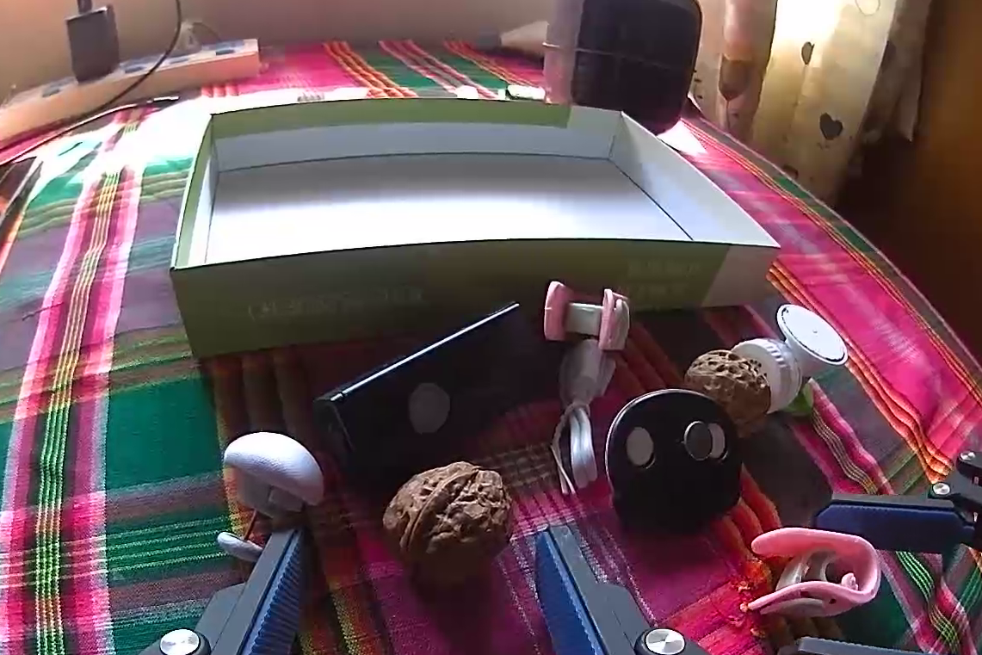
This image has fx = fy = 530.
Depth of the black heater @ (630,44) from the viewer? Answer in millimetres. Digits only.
291
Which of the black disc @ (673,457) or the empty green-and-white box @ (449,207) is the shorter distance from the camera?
black disc
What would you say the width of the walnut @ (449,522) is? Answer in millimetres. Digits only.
30
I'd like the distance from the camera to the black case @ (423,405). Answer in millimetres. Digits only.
136
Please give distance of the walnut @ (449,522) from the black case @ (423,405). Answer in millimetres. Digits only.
35
